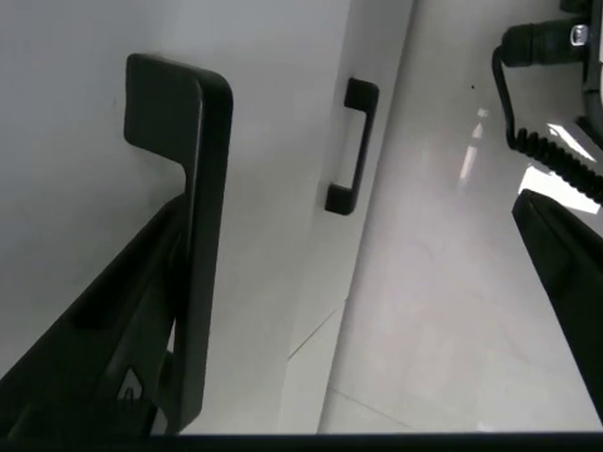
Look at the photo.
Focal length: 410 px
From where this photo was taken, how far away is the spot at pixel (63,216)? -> The camera is 5.2 inches from the spot at pixel (63,216).
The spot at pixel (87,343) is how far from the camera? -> Depth: 3.1 inches.
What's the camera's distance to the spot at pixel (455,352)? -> That's 20.6 inches.
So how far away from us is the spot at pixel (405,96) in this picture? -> Roughly 18.6 inches from the viewpoint.
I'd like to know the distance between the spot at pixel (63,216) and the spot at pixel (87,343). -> approx 2.7 inches
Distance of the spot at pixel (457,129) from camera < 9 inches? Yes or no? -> No
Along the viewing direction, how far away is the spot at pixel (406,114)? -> That's 18.9 inches.
